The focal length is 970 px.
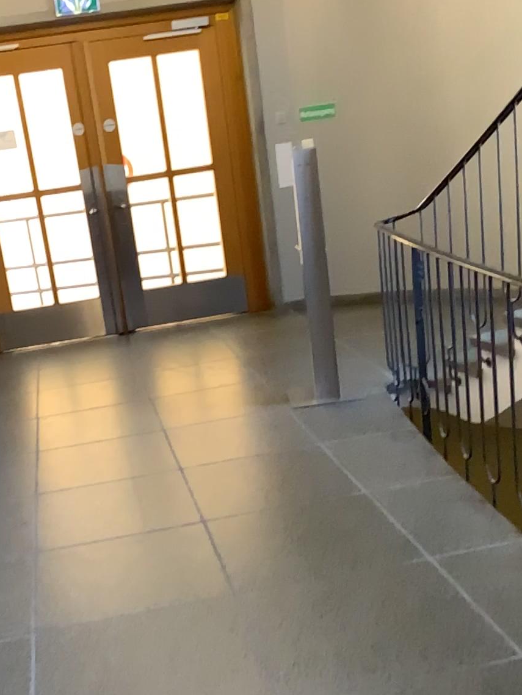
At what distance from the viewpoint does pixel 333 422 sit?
4.86 meters

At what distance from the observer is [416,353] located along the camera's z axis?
4.67 m

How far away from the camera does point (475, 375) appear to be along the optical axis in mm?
3751

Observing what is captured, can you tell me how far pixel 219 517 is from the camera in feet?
12.8

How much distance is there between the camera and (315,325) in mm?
4923

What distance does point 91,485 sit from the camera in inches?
175

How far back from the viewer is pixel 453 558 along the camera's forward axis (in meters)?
3.35

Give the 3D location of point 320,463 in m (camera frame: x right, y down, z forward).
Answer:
(0.27, 0.52, 4.38)

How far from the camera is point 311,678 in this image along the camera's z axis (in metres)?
2.71

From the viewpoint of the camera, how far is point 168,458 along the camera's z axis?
4.68 metres
